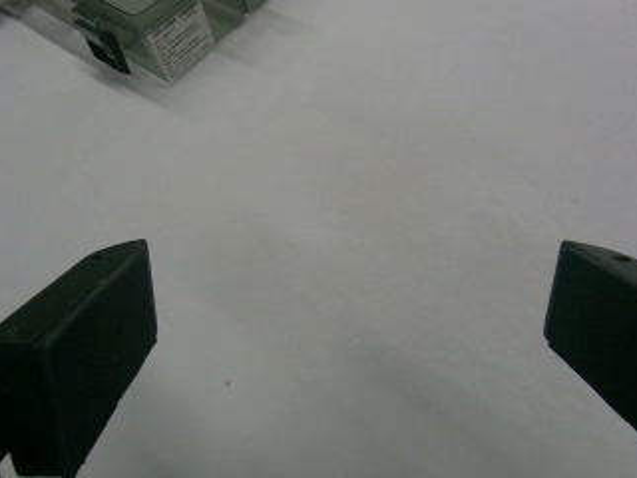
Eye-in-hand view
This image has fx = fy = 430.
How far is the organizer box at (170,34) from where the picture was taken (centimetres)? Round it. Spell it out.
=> twenty-one centimetres
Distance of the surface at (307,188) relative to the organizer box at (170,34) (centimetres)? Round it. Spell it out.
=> ten centimetres
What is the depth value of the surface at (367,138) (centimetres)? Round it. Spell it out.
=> twenty centimetres
